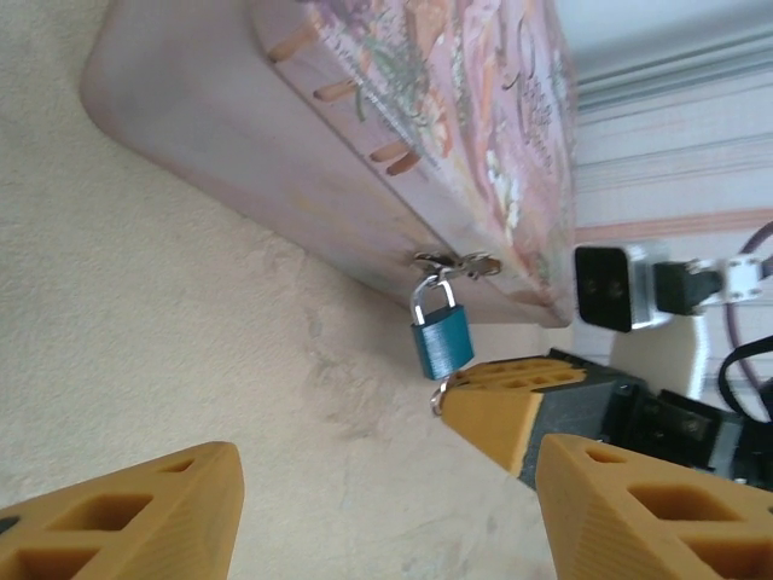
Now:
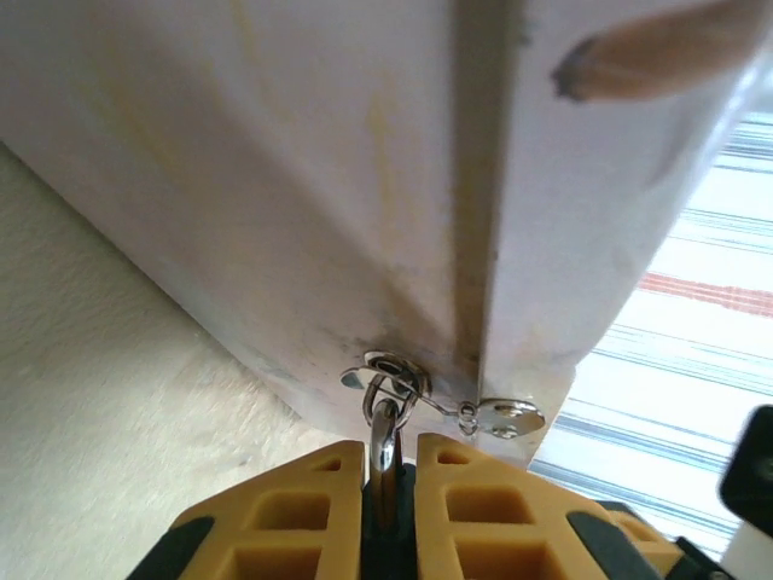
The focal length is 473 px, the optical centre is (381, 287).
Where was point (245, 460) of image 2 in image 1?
[367, 434]
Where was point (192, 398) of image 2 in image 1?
[319, 391]
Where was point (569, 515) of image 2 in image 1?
on the gripper
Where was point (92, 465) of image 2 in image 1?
[274, 430]
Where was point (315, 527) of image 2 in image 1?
on the gripper
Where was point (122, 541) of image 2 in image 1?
[300, 477]
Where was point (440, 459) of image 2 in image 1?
on the gripper
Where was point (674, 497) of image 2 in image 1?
out of view
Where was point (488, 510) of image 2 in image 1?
on the gripper
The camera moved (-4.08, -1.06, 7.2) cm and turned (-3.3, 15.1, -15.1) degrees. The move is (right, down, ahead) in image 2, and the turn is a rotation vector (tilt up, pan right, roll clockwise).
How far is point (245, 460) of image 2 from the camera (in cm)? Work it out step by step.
Match in image 1: (367, 434)
Lens distortion: small
Without the rotation = (367, 434) rotated by (3.3, -15.1, 15.1) degrees = (204, 386)
Shift in y = 386 - 460 = -74 px
Pixels from centre = 386 - 287 = 99 px
Depth = (focal length · move down - pixels from centre · move ahead) / shift = (473 · (-1.06) - 99 · 7.2) / (-74) = (-501.38 - 712.8) / (-74) = -1214.18 / (-74) = 16.4 cm
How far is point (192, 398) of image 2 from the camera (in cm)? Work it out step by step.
Match in image 1: (319, 391)
Lens distortion: small
Without the rotation = (319, 391) rotated by (3.3, -15.1, 15.1) degrees = (163, 332)
Shift in y = 332 - 398 = -66 px
Pixels from centre = 332 - 287 = 45 px
Depth = (focal length · move down - pixels from centre · move ahead) / shift = (473 · (-1.06) - 45 · 7.2) / (-66) = (-501.38 - 324) / (-66) = -825.38 / (-66) = 12.5 cm
